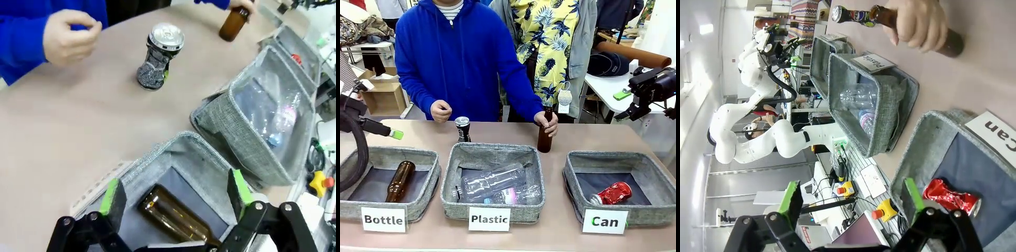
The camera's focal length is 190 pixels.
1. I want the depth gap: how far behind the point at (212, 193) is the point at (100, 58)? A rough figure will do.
5 cm
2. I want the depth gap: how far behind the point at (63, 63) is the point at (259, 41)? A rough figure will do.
34 cm
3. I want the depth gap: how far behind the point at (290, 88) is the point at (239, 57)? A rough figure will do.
8 cm
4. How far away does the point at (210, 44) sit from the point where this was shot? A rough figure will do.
49 cm
